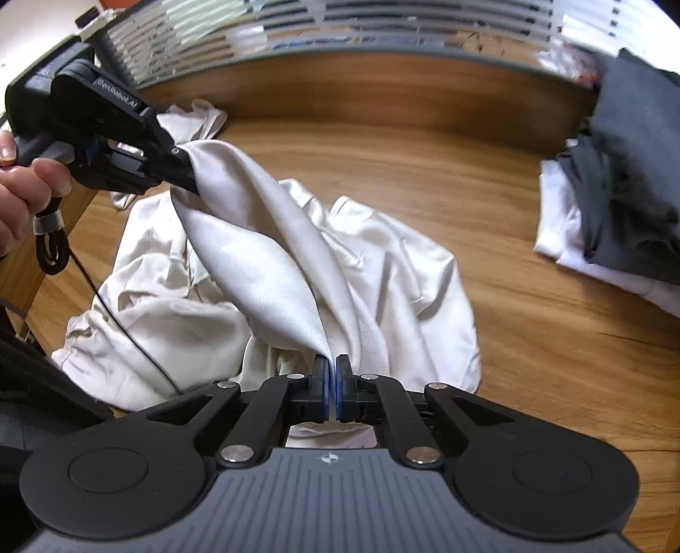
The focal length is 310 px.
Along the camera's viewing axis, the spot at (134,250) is 426 mm out.
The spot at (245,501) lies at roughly 42 mm from the camera.
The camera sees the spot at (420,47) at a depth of 343 mm.
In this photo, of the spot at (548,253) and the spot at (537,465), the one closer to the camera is the spot at (537,465).
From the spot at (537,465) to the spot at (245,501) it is 55 mm.
